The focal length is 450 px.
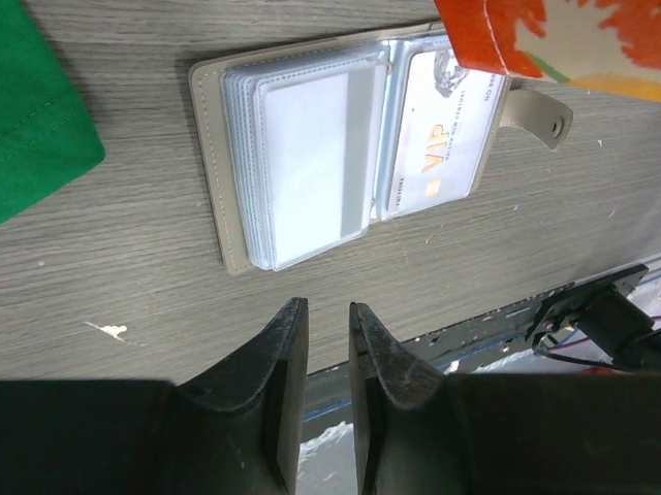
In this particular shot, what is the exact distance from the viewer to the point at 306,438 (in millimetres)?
397

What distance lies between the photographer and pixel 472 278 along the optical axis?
0.361 meters

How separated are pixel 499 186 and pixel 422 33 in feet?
0.452

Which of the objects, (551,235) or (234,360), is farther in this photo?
(551,235)

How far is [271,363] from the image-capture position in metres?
0.087

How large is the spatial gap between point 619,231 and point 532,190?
0.669ft

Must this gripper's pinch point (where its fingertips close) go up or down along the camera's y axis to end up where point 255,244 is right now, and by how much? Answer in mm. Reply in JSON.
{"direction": "up", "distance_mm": 20}

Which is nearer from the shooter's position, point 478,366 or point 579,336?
point 478,366

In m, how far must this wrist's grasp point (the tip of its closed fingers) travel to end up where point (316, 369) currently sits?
0.200

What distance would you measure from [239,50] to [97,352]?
15.8 cm

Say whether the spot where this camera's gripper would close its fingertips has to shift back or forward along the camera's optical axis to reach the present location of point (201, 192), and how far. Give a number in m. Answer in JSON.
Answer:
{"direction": "forward", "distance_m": 0.039}

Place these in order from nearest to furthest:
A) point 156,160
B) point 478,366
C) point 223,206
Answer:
point 156,160 → point 223,206 → point 478,366

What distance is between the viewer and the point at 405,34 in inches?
7.23

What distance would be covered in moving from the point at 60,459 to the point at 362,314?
94 mm

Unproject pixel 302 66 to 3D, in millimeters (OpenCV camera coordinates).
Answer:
(-10, -65, 160)

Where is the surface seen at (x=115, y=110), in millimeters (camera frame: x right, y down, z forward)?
(-73, -46, 150)

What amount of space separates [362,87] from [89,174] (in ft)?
0.351

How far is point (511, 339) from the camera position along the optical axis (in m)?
0.498

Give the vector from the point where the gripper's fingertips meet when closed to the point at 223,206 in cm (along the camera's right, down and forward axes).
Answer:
(-4.4, -3.6, 4.3)

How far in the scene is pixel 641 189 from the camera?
16.09 inches

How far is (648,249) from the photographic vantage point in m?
0.535

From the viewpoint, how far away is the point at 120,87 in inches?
5.77

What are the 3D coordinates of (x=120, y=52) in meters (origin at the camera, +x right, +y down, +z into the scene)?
(-0.066, -0.062, 0.140)

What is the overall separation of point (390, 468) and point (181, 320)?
194mm

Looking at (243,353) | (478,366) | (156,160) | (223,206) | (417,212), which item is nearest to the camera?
(243,353)

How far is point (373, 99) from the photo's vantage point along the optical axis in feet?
0.599

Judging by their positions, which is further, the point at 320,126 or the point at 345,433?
the point at 345,433
